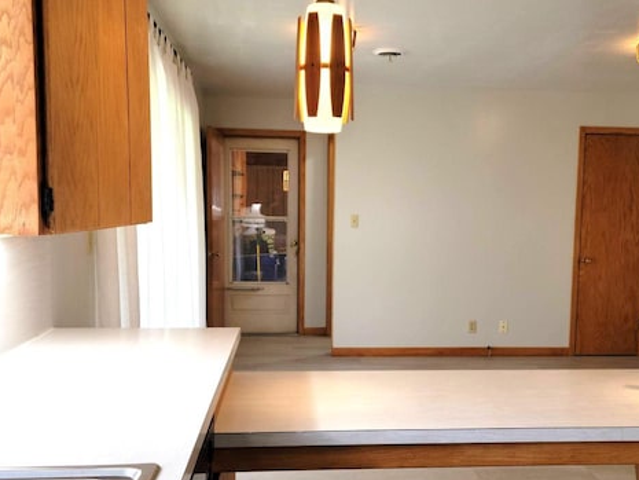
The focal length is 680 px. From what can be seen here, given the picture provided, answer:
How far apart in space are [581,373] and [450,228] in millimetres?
3732

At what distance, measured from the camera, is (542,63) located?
4.79 m

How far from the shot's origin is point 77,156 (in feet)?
4.75

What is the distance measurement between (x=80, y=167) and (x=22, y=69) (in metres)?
0.27

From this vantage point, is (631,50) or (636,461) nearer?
(636,461)

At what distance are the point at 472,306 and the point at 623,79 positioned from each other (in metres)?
2.24

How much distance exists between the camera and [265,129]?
21.6 ft

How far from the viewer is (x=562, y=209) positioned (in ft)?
19.5

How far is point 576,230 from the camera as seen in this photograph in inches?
235

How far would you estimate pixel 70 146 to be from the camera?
1403 mm

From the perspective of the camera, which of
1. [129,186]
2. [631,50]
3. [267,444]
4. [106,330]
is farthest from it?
[631,50]

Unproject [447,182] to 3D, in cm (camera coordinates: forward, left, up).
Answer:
(591, -112, 51)

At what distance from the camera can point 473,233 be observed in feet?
19.5

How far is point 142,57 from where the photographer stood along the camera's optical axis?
2.16 m

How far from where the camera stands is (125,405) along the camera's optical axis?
1.47 m

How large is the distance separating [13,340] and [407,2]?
8.02ft

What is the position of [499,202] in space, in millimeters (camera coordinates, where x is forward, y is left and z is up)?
(5933, -1600, 329)

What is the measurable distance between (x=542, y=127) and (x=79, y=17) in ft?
16.7

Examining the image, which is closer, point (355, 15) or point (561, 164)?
point (355, 15)

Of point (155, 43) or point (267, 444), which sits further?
point (155, 43)

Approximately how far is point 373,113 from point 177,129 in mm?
2218

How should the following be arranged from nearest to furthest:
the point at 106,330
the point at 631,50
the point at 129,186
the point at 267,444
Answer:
the point at 267,444 < the point at 129,186 < the point at 106,330 < the point at 631,50

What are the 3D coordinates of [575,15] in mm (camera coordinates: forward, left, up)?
(3598, -1368, 1196)
